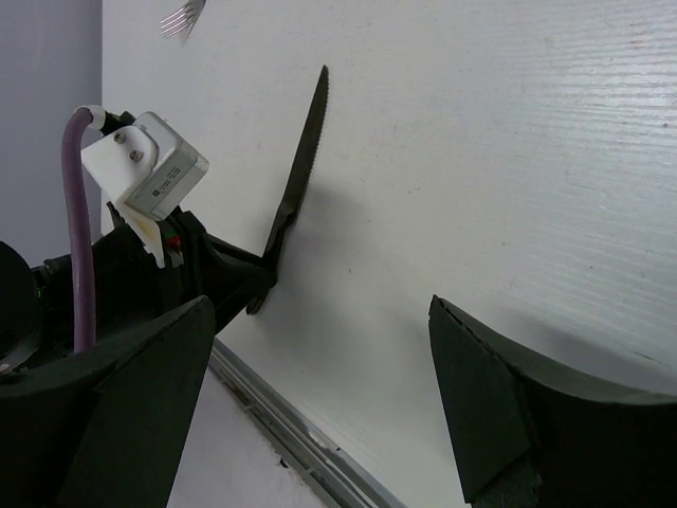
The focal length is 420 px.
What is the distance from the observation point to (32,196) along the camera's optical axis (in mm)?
673

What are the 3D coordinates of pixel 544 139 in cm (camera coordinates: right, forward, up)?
(9.6, 19.2, 5.6)

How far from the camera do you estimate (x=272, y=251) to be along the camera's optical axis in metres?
0.346

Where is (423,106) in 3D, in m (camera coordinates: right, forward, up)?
(0.049, 0.236, 0.088)

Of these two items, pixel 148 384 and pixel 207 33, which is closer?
pixel 148 384

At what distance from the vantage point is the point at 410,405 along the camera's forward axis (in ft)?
0.850

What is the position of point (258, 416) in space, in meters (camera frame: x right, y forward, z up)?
(-0.077, 0.399, -0.151)

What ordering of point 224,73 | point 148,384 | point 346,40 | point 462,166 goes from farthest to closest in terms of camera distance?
point 224,73
point 346,40
point 462,166
point 148,384

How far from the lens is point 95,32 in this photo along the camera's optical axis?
65.2 cm

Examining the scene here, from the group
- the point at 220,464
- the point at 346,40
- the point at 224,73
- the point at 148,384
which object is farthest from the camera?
the point at 220,464

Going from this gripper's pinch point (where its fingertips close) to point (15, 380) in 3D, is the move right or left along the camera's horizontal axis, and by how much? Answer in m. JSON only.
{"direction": "left", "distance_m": 0.052}

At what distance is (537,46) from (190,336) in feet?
0.640

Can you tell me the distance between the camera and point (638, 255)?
16.9 cm

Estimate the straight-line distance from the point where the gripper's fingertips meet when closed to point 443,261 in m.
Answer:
0.109

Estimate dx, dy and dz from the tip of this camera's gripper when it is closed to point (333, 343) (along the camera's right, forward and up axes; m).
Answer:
(0.003, 0.157, -0.045)

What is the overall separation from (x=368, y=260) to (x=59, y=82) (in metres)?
0.654

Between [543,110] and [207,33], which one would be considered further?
[207,33]

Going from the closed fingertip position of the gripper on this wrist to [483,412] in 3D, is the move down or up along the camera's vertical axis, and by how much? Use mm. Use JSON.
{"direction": "down", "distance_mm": 18}

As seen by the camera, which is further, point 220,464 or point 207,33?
point 220,464

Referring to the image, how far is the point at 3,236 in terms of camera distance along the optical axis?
2.184 ft

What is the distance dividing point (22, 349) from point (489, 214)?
232mm

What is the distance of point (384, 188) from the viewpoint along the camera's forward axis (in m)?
0.261

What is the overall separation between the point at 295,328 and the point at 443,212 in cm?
16.3

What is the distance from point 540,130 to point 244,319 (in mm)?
295

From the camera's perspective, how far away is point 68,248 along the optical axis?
2.410 feet

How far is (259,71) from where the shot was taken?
0.344m

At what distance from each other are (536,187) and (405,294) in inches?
3.83
